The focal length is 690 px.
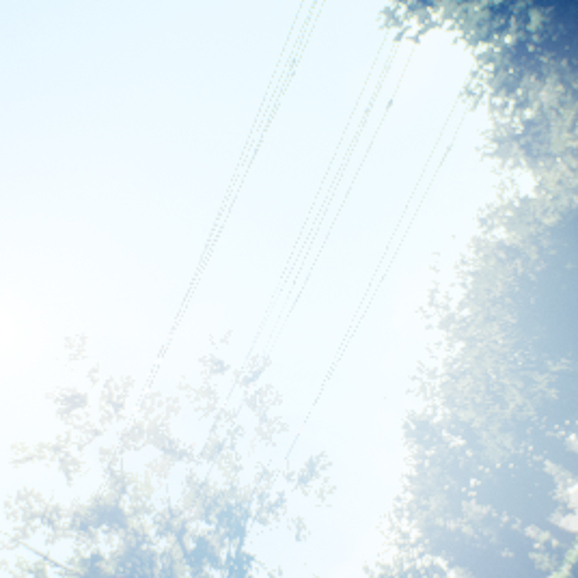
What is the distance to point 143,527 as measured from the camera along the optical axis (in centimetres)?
2732

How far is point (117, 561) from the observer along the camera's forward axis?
87.4 ft

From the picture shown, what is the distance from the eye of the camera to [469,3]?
4572 cm

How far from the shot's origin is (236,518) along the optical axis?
28016mm

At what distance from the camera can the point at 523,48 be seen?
1899 inches

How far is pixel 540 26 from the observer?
45445 millimetres

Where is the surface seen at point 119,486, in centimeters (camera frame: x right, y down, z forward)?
(-676, 794, 2646)

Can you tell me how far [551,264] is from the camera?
55653 millimetres

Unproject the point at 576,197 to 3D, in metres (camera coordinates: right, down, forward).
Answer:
(22.36, -6.75, 55.66)

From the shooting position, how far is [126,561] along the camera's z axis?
2707 cm

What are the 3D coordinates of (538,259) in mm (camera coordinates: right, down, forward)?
(18582, -1813, 52946)

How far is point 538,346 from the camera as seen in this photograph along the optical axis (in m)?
53.6
